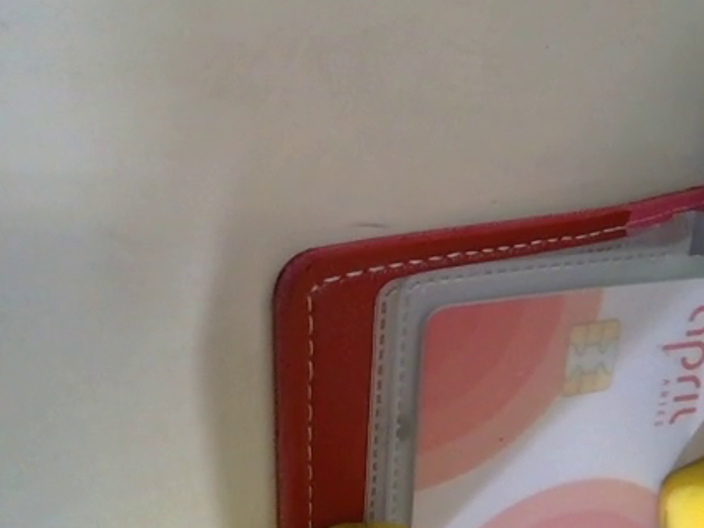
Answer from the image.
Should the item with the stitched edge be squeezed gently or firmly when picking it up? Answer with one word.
Gently
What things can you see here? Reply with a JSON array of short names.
["red stitched holder", "clear plastic sleeve", "chip card", "off-white surface", "yellow gripper tips"]
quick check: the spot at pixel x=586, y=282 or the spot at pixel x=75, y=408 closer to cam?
spot at pixel x=75, y=408
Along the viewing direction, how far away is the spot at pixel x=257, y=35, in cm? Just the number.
6.3
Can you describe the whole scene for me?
A red holder with pale stitching lies on a plain, off-white surface, partly cut off by the right and bottom edges of the photo. Inside its clear sleeve is a white card with a gold chip and reddish-orange circular patterns. Bits of yellow, probably the gripper's tips, show at the bottom and in the lower right corner.
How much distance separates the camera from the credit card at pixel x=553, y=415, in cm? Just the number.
9.4
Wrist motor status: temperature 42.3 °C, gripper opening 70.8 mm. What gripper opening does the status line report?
The reported gripper opening is 70.8 mm.
